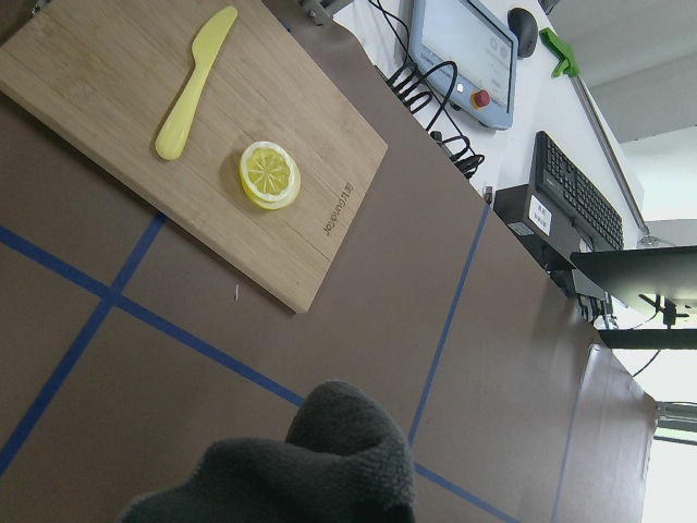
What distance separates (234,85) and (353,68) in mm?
181

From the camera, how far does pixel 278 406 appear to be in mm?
496

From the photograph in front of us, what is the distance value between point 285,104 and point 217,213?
14.2 cm

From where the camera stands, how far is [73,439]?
1.230 feet

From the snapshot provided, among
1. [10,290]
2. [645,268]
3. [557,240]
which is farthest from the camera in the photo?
[557,240]

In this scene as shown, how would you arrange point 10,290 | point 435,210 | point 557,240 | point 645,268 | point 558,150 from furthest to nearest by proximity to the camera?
1. point 558,150
2. point 557,240
3. point 645,268
4. point 435,210
5. point 10,290

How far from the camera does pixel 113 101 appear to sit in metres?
0.399

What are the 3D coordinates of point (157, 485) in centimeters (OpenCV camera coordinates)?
(-15.7, 18.1, 41.3)

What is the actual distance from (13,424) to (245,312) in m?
0.199

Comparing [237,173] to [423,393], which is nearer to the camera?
[237,173]

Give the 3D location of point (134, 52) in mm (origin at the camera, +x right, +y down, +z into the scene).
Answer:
(-175, -173, 413)

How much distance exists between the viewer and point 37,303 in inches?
14.44

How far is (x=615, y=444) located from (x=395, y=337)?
2.267ft

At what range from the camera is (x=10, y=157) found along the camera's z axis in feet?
1.189

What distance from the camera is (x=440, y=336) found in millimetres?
673

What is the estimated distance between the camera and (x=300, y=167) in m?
0.517

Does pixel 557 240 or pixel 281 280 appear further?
pixel 557 240

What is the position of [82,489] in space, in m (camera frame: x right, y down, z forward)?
(-0.199, 0.168, 0.376)

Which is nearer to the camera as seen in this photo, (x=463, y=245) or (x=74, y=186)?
(x=74, y=186)

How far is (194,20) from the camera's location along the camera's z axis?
45.2 centimetres

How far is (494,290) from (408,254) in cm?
19.9

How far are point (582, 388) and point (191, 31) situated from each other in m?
0.871

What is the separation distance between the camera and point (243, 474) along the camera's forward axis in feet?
0.429
